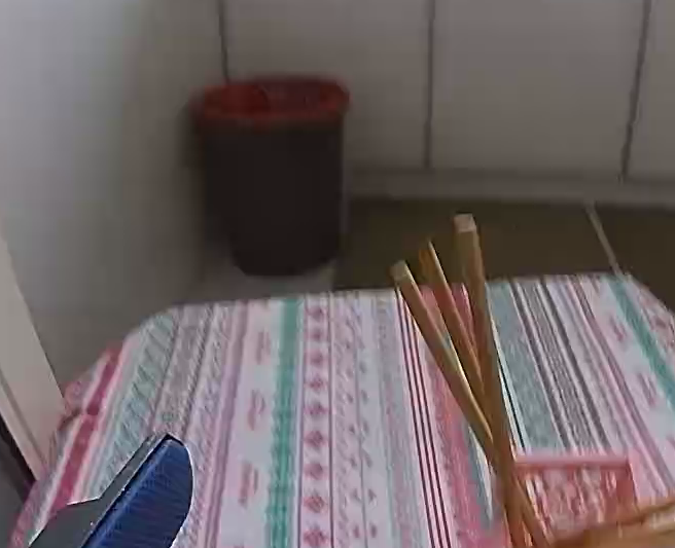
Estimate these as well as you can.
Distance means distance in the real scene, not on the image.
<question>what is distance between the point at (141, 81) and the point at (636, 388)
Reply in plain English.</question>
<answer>A string stretched from the point at (141, 81) to the point at (636, 388) would measure 73.7 centimeters.</answer>
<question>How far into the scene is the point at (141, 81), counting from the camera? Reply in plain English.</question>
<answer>From the viewpoint of this photo, the point at (141, 81) is 84.0 centimeters away.</answer>
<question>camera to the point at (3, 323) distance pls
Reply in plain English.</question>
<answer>The distance from the camera to the point at (3, 323) is 41.4 centimeters.</answer>
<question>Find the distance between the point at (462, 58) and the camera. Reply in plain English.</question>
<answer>The distance from the camera to the point at (462, 58) is 110.6 centimeters.</answer>
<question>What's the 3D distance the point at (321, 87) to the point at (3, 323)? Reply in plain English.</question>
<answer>The vector from the point at (321, 87) to the point at (3, 323) has a length of 80.3 centimeters.</answer>
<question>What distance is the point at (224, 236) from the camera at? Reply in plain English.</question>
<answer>The depth of the point at (224, 236) is 112.7 centimeters.</answer>
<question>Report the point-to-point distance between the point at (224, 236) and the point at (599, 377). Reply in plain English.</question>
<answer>The point at (224, 236) and the point at (599, 377) are 78.7 centimeters apart.</answer>
